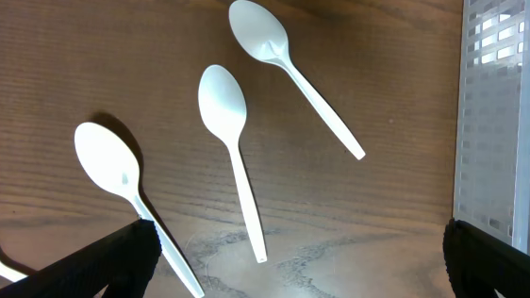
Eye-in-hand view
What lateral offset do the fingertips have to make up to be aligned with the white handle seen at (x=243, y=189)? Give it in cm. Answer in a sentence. The horizontal offset in the image from the tool tip to the white handle seen at (x=243, y=189) is 4.4 cm to the left.
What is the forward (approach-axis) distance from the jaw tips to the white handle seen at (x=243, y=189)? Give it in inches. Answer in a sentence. Along the gripper's pointing direction, the white handle seen at (x=243, y=189) lies ahead of the fingertips by 5.4 in.
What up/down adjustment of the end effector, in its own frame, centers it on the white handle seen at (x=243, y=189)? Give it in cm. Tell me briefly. Go 8.6 cm down.
